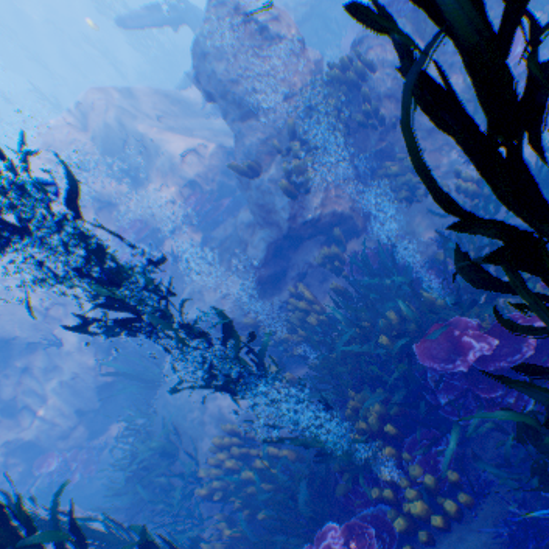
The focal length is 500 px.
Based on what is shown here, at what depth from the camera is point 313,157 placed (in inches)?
361

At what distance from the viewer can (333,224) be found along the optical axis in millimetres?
9534

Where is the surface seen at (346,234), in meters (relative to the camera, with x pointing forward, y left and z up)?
(9.77, -1.44, 0.76)

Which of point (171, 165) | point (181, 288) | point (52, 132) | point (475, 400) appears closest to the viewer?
point (475, 400)

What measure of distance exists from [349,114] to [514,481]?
6896mm

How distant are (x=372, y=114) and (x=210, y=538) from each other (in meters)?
7.97

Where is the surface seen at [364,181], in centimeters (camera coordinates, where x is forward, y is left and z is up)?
(1014, -187, 183)

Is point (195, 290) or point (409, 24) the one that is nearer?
point (409, 24)

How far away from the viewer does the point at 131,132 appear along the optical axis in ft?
52.6

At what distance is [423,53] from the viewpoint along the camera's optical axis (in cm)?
143

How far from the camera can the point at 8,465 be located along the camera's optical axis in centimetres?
1419

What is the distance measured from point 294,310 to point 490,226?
7922 millimetres

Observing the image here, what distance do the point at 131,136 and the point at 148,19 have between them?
8400 mm

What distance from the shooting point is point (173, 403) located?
1113 cm

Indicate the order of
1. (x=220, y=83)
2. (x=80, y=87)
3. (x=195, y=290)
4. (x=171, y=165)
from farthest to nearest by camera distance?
(x=80, y=87) → (x=171, y=165) → (x=195, y=290) → (x=220, y=83)

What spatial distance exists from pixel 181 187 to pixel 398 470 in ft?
34.3

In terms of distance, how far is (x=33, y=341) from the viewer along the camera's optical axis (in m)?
14.4

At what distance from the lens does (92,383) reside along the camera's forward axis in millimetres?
13813

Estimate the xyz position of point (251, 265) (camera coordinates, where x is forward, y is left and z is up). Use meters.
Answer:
(10.25, 0.39, 0.14)

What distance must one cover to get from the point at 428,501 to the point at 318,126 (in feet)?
23.1

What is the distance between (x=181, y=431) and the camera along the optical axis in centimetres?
1066

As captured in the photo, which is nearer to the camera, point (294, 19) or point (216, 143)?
point (216, 143)

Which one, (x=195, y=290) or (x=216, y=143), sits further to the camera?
(x=216, y=143)
